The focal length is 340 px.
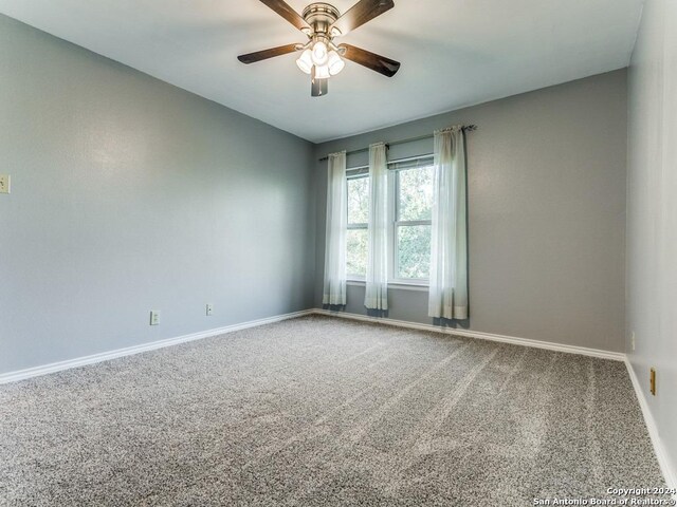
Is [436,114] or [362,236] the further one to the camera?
[362,236]

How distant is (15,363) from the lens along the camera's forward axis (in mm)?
2293

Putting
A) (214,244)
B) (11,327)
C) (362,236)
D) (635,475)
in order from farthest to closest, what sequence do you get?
(362,236) → (214,244) → (11,327) → (635,475)

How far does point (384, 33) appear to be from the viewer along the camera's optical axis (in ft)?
7.91

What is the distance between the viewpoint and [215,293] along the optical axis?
3584mm

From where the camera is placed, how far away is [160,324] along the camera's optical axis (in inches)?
122

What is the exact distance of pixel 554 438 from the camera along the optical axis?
61.6 inches

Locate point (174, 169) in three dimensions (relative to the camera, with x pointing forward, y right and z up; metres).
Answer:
(3.20, -1.57, 0.80)

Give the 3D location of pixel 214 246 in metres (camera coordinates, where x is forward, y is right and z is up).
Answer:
(3.57, -1.32, 0.07)

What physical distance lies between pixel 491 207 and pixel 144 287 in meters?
3.42

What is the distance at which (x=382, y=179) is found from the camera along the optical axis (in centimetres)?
412

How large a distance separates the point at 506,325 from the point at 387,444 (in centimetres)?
231

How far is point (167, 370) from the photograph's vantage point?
2494mm

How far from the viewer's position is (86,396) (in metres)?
2.02

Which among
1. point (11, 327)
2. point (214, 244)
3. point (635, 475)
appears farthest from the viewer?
point (214, 244)

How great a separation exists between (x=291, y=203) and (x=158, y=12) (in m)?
2.54

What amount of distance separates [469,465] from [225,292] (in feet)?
9.69

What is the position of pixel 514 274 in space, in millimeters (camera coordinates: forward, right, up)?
(3295, 1729, -202)

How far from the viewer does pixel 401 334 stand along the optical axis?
3623 millimetres

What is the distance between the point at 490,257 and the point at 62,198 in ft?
12.3

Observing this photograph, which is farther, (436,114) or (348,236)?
(348,236)

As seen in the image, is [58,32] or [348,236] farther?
[348,236]

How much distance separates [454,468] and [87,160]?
3.19 m
